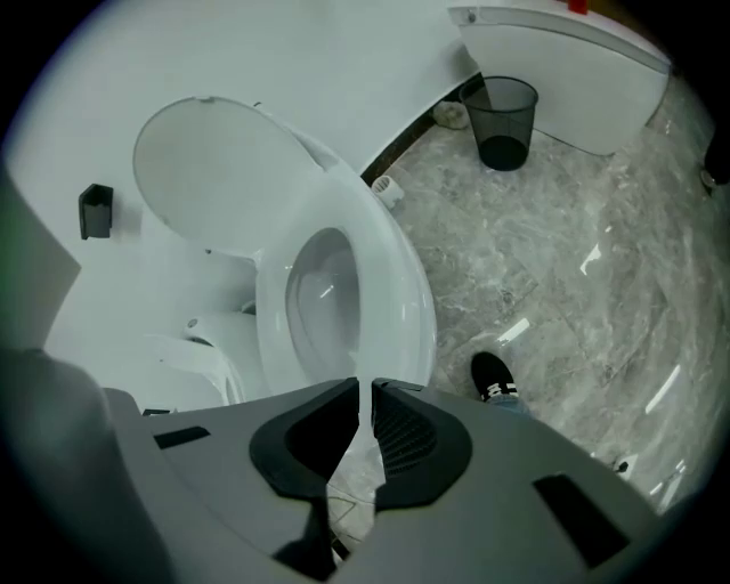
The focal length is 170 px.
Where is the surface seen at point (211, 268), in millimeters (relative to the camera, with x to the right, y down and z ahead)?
(-792, -135, 684)

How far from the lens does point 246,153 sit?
0.833 feet

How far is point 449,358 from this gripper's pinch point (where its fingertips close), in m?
0.52

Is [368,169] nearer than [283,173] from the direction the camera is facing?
No

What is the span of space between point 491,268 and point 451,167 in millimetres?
463

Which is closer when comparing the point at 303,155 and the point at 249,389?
the point at 303,155

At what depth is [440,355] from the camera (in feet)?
1.75

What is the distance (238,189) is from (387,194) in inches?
21.80

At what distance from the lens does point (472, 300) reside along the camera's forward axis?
0.50 m

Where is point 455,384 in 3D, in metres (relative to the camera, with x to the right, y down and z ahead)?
(0.286, 0.295, 0.491)

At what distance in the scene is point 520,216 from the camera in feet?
1.40

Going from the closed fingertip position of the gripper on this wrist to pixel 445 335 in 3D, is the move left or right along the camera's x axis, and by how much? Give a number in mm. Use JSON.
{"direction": "right", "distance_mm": 262}

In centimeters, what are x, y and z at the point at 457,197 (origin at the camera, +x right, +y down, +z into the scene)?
(33.8, -36.8, 55.4)

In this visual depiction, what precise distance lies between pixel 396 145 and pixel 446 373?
102.7 centimetres

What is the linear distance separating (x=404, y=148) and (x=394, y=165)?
4.52 inches

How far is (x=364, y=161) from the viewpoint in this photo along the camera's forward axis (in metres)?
0.70

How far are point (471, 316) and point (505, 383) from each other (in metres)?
0.22

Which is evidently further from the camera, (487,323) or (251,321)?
(251,321)

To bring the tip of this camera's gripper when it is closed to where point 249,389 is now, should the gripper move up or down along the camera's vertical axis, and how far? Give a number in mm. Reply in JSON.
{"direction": "down", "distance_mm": 317}

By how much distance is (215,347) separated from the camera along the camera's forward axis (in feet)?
1.79

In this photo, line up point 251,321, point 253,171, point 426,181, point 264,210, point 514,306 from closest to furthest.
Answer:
point 253,171 → point 264,210 → point 514,306 → point 426,181 → point 251,321

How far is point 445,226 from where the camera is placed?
1.885 ft

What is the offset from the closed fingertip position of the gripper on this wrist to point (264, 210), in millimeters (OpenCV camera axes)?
(-250, -262, 253)

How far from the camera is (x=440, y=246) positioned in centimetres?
57.8

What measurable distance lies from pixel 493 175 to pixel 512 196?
0.388 feet

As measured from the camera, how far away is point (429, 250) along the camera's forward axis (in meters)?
0.60

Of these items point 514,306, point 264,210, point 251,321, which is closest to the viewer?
point 264,210
